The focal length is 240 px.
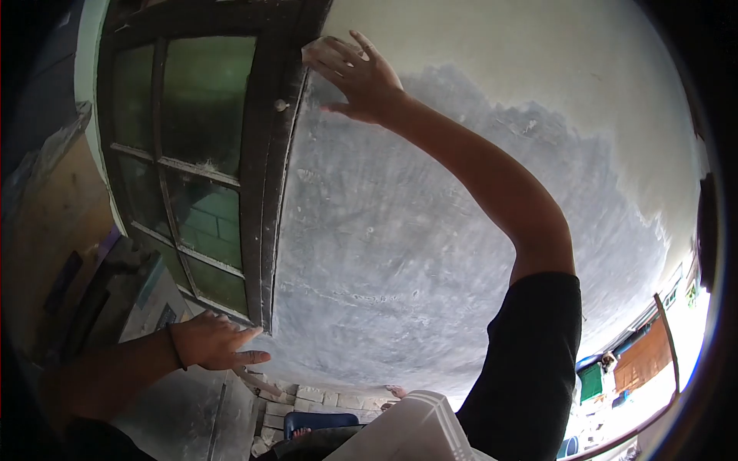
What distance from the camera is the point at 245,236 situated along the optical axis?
59.0cm

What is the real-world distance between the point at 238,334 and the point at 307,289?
0.393 meters

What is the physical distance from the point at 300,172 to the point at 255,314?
69.5 cm

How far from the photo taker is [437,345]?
0.854 meters

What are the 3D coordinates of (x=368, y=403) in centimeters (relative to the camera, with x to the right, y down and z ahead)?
(10.5, 137.6, 154.7)

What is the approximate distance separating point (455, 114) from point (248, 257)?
631mm

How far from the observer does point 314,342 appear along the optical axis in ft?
3.121

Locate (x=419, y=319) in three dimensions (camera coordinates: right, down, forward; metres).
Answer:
(0.212, 0.285, 0.724)

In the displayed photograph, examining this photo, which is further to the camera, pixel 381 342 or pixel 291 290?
pixel 381 342

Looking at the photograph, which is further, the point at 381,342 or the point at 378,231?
the point at 381,342

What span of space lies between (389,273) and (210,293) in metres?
0.803

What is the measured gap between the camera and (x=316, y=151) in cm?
41.3

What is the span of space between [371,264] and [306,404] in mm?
1574

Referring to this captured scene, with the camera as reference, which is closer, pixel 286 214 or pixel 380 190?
pixel 380 190

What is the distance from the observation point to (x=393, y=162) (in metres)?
0.405

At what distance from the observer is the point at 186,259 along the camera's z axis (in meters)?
0.725

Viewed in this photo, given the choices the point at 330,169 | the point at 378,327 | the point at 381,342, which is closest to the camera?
the point at 330,169

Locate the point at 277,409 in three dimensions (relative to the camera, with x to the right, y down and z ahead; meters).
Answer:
(-0.586, 1.315, 1.328)

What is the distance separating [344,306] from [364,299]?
0.088 metres

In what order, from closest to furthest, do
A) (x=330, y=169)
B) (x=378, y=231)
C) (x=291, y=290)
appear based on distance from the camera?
(x=330, y=169) → (x=378, y=231) → (x=291, y=290)

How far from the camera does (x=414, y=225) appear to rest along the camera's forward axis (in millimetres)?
487

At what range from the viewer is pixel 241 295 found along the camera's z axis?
802 millimetres

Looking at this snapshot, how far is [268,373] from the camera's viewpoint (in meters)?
1.535
